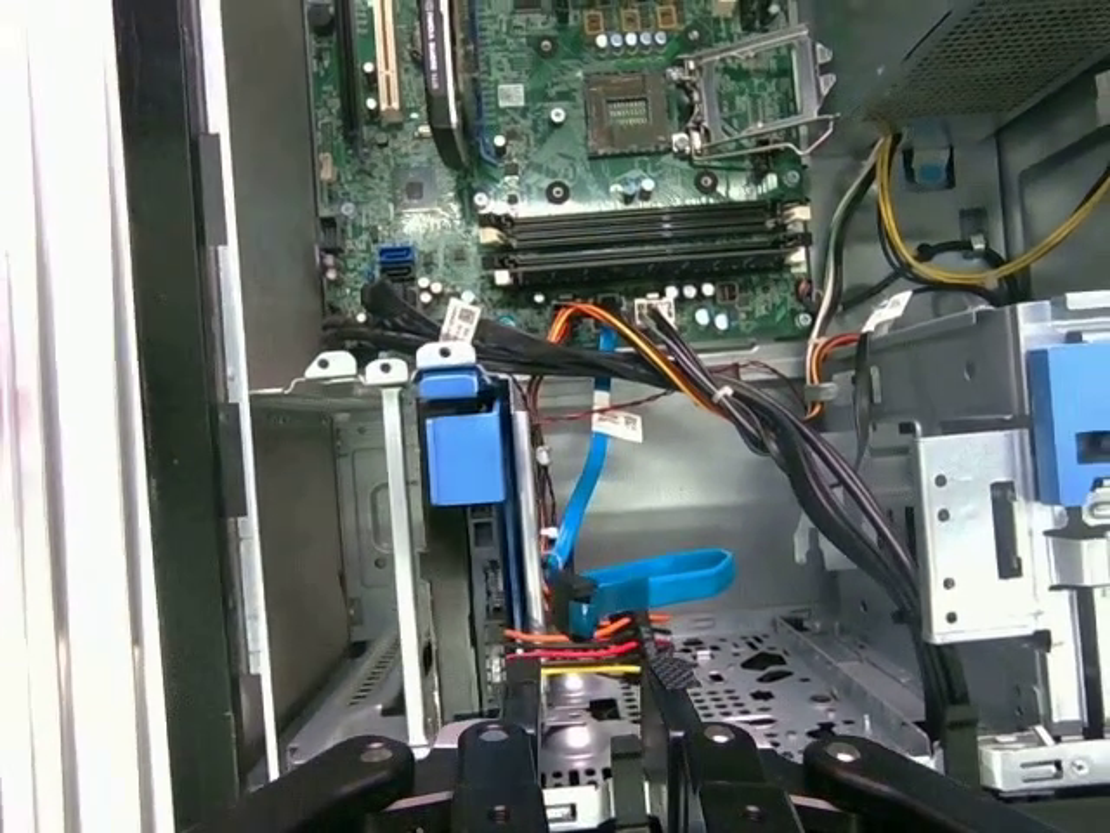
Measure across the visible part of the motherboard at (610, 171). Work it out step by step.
Physical size ≈ 24.6 cm
Opposite edges: (318, 171), (805, 171)
Apparent size = 805 − 318 = 487 px
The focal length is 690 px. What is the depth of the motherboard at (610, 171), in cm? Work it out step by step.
Depth = focal length × physical size / apparent size = 690 × 24.6 / 487 = 34.9 cm
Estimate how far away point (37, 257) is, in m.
0.37
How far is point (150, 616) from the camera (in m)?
0.36
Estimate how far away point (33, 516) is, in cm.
36.3
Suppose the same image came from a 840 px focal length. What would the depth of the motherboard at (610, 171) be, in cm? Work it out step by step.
Depth = focal length × physical size / apparent size = 840 × 24.6 / 487 = 42.4 cm
